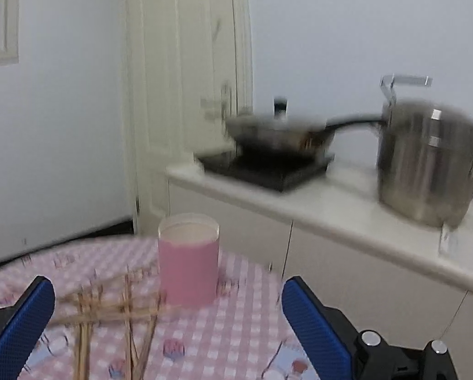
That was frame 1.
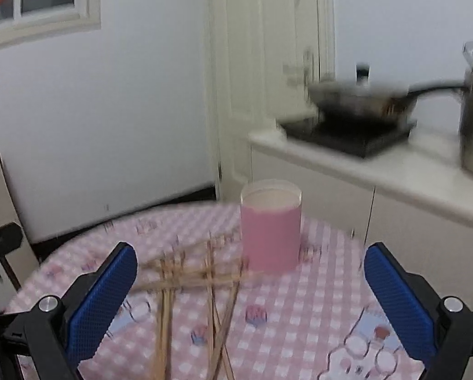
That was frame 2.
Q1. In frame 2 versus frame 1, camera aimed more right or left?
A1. left

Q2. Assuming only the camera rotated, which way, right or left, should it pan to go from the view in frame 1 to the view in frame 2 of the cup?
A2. left

